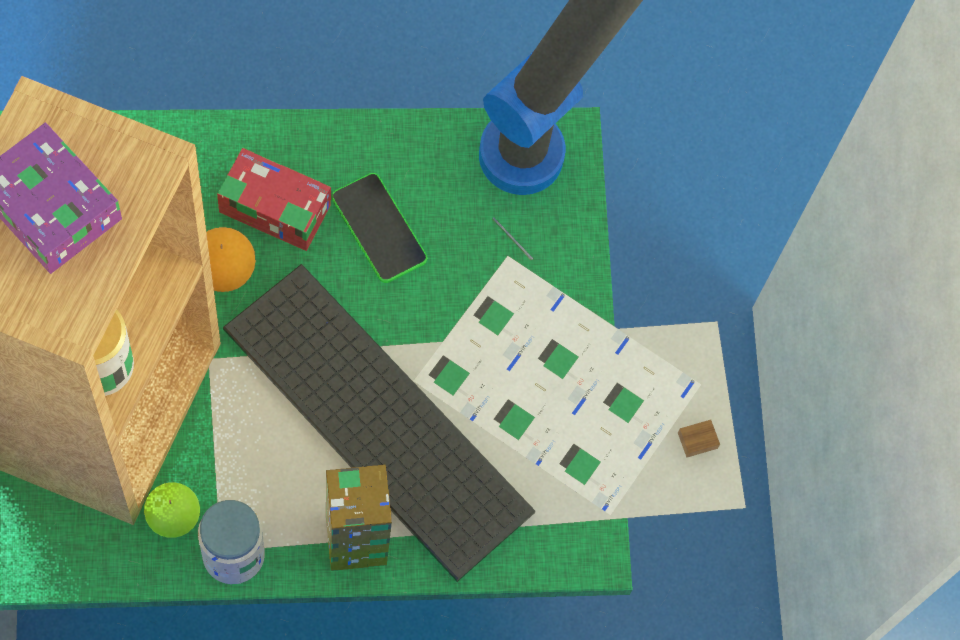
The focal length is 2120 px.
Let me know how far beyond the box at pixel column 53, row 198 the phone at pixel column 379, row 227 sits along the viewing direction. 68 cm
is the point at column 118, row 400 further away than 400 cm from cam
True or false? false
Is the point at column 69, row 203 or the point at column 681, row 70 the nearer one? the point at column 69, row 203
please estimate depth for the point at column 745, row 146 368 cm
What's the depth to the point at column 633, row 528? 342 cm
How much farther from the camera is the point at column 621, row 321 than the point at column 279, row 315? 89 cm
What's the length of the vector from the phone at pixel column 379, row 227 to the point at column 633, row 528? 92 cm
What's the distance between the point at column 118, row 400 and the box at pixel column 53, row 198? 34 cm
